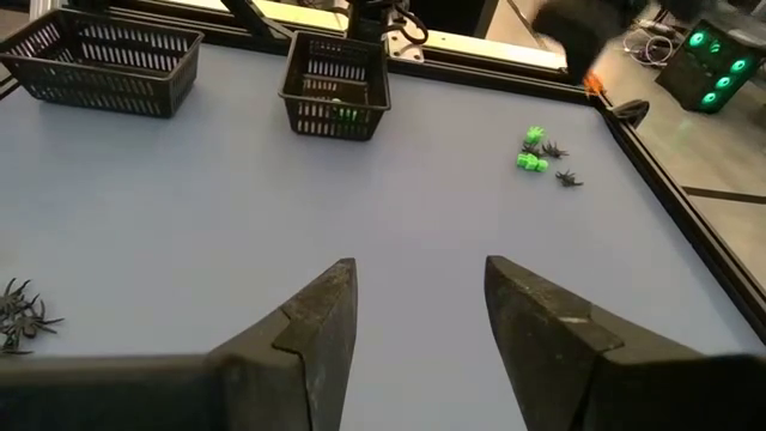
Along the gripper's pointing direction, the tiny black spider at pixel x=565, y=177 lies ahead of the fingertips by 34.3 centimeters.
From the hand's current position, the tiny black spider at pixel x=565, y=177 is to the right.
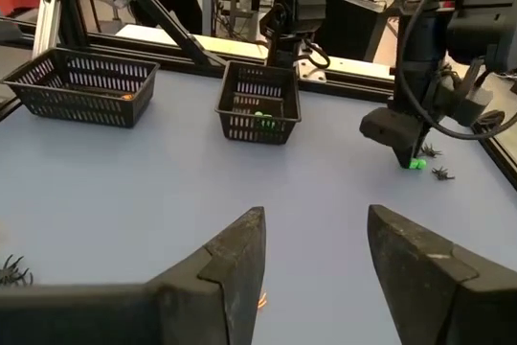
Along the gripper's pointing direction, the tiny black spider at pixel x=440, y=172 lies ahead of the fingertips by 33.2 centimeters.
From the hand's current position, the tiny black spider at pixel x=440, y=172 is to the right.
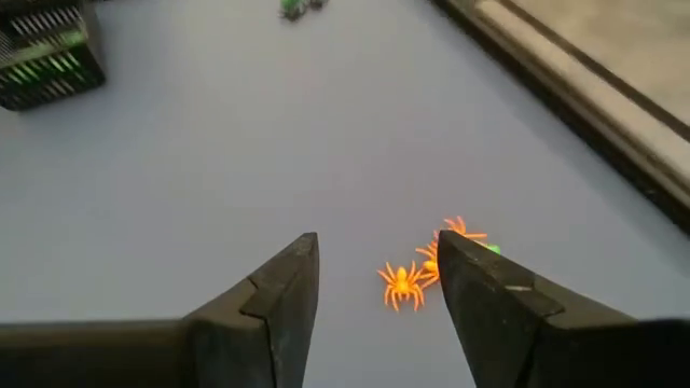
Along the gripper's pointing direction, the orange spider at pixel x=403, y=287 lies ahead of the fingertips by 9.0 centimeters.
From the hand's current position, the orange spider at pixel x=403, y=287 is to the right.
